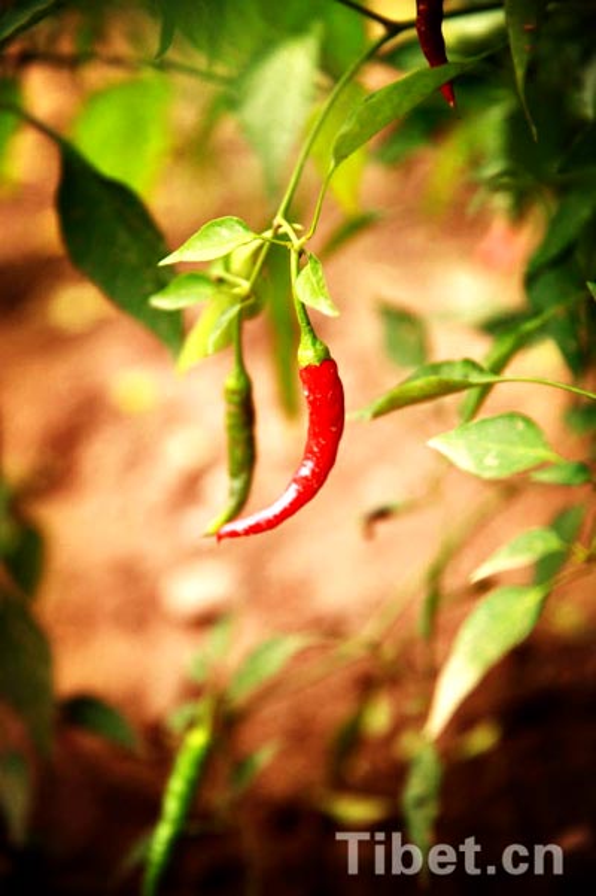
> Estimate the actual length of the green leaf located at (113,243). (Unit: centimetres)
7.4
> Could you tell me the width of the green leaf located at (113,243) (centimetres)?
2.8
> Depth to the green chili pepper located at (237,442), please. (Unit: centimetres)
40.9
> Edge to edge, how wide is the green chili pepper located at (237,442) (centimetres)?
0.7
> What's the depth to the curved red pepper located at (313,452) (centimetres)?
36.6
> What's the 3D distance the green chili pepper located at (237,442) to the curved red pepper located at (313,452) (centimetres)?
4.8
